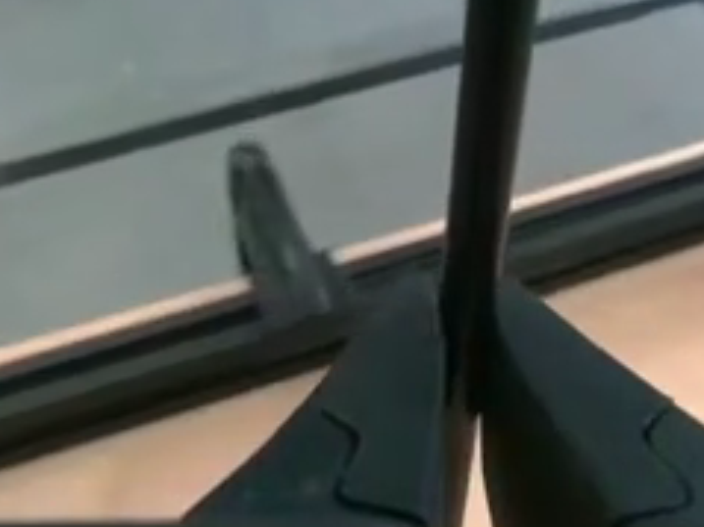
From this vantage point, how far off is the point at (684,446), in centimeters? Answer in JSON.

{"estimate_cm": 6.9}

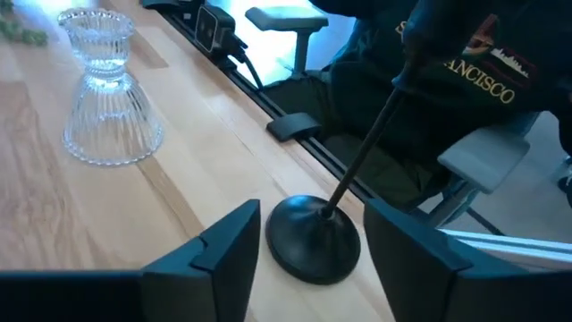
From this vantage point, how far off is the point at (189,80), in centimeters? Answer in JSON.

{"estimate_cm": 33.4}

